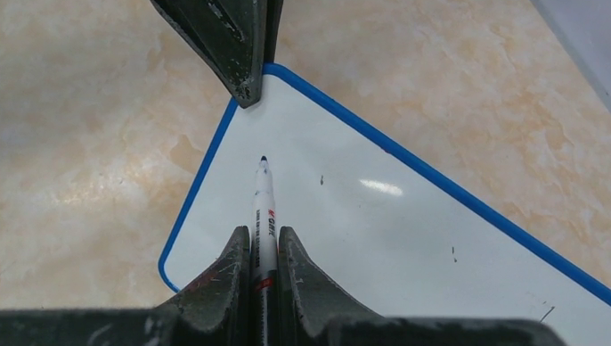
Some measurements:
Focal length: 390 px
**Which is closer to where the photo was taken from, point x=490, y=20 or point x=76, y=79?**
Point x=76, y=79

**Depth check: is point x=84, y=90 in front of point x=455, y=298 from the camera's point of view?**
No

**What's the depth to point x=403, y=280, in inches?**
9.5 inches

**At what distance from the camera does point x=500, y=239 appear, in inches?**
8.4 inches

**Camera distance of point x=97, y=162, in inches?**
14.2 inches

